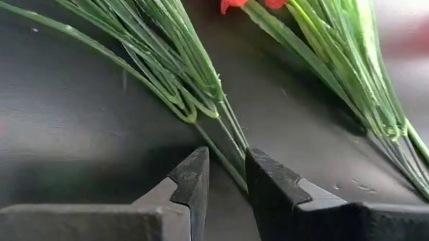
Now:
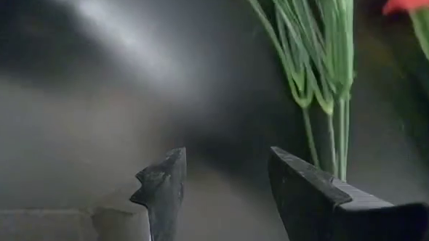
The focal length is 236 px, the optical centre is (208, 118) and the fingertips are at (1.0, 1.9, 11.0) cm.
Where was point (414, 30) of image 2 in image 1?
[251, 18]
